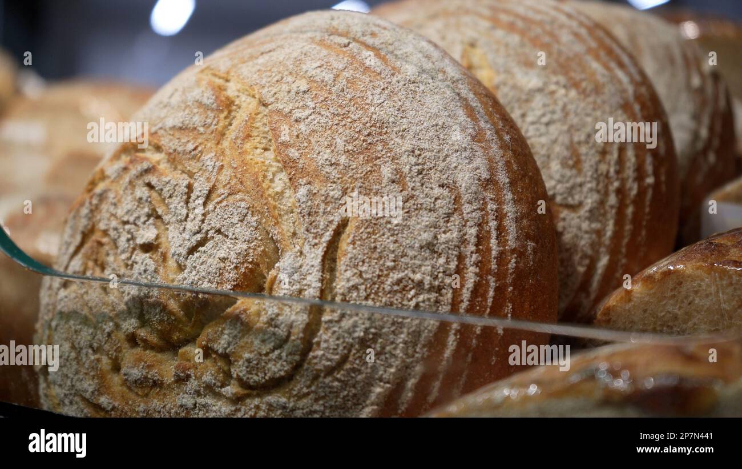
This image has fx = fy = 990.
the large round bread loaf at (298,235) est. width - 23cm.
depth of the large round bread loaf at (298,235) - 43cm.
